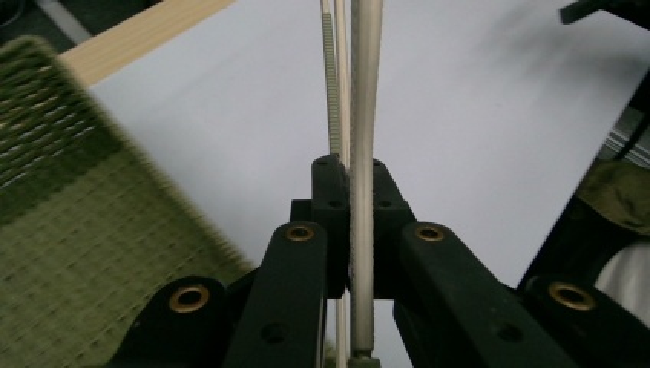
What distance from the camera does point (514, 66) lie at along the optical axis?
0.45 metres

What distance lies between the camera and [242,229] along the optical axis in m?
0.32

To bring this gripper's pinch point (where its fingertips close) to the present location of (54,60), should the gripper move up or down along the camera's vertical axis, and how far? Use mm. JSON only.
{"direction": "up", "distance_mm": 94}

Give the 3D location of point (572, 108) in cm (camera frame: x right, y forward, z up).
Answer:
(31.6, 42.1, 9.7)

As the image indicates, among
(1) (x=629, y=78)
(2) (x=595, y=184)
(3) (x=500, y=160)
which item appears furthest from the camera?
(1) (x=629, y=78)

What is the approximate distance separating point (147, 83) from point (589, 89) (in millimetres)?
564

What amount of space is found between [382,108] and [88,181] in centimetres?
32.8

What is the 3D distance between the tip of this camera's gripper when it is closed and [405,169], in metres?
0.27

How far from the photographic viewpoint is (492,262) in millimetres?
324

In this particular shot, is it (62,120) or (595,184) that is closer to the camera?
(62,120)

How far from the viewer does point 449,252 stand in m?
0.07

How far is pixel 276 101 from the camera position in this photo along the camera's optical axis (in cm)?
39.5

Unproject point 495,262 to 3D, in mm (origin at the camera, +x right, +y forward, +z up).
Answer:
(167, 324, -77)

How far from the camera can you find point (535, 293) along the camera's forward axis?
61 millimetres

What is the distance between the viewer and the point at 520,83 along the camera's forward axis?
434 millimetres

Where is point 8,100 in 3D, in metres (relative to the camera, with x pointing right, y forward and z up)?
(-0.269, 0.281, 0.071)

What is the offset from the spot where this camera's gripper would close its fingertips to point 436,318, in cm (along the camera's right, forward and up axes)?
(1.5, -4.8, -2.9)

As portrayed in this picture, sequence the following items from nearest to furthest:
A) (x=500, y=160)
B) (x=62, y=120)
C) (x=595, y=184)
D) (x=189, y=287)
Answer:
(x=189, y=287) < (x=62, y=120) < (x=500, y=160) < (x=595, y=184)

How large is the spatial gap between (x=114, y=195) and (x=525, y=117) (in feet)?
1.55

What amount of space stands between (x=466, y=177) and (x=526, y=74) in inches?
7.71

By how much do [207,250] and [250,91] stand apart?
197mm

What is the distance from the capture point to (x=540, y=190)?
1.194 ft

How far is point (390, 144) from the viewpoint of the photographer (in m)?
0.38

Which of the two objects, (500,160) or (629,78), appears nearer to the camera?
(500,160)

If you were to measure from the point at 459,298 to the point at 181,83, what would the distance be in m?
0.42

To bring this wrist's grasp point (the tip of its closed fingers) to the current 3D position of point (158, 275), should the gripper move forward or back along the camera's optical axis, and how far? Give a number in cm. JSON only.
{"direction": "forward", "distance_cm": 18.9}

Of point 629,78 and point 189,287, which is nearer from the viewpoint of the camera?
point 189,287
